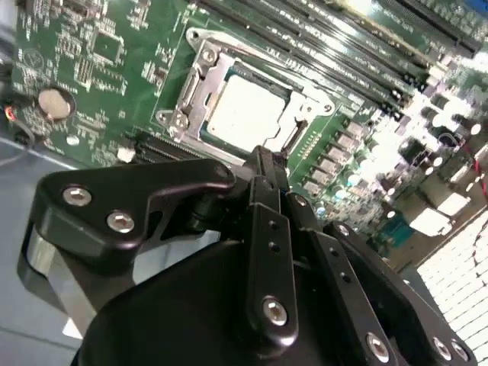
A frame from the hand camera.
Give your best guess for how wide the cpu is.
4.3 centimetres

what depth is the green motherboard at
18.8 centimetres

